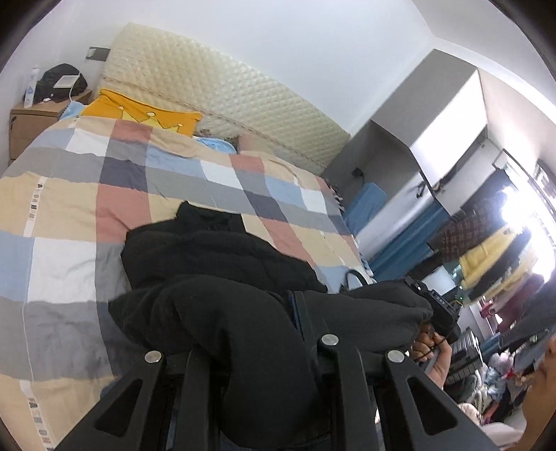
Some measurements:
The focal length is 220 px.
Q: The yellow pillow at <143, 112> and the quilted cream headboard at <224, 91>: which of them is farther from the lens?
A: The quilted cream headboard.
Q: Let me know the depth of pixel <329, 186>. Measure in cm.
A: About 193.7 cm.
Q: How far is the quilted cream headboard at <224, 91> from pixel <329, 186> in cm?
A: About 124.2 cm.
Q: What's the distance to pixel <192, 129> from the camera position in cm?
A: About 98.6 cm.
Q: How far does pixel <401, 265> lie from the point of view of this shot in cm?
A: About 212.6 cm.
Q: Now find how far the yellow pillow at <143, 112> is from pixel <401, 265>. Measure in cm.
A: About 261.5 cm.
